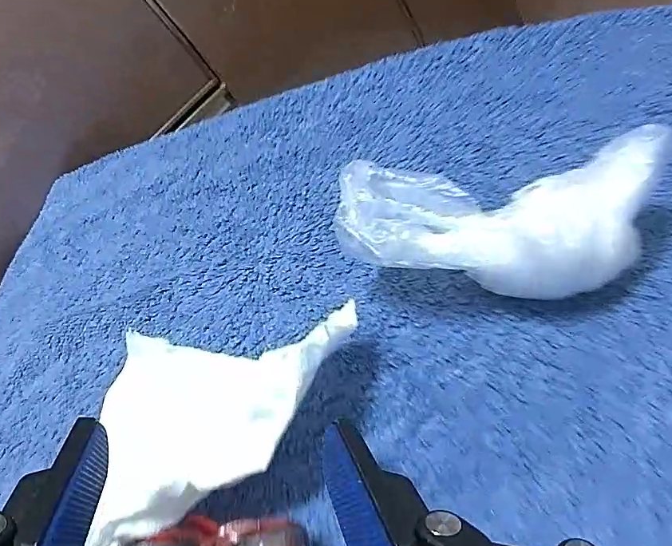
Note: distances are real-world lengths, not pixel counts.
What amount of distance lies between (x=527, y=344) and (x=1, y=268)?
0.456 m

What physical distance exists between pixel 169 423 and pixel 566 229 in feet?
0.443

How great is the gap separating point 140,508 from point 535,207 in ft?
0.474

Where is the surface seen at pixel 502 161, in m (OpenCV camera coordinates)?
(0.066, -0.043, 0.181)

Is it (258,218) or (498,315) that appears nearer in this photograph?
(498,315)

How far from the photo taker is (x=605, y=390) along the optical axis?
11.8 centimetres

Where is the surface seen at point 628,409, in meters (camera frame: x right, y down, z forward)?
(0.081, 0.033, 0.112)

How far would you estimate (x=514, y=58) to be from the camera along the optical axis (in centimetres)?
21.4

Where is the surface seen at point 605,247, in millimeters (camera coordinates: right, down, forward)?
(75, -8, 121)

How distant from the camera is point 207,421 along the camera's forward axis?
14.3 centimetres

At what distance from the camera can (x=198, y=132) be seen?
1.025 ft

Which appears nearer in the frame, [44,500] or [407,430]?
[44,500]

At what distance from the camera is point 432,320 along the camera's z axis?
0.512 feet

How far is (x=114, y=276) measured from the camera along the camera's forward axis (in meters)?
0.256

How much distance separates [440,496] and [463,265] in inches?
2.51

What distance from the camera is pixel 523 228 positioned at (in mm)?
129

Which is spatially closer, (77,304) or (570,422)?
(570,422)

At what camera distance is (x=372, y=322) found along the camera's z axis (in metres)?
0.165

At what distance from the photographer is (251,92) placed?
1.697ft

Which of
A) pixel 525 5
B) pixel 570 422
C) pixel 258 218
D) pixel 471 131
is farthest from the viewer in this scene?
pixel 525 5

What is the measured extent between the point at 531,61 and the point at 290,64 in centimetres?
38.7

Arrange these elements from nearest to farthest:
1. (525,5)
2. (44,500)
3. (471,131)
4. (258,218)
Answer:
1. (44,500)
2. (471,131)
3. (258,218)
4. (525,5)

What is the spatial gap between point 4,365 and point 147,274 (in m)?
0.129
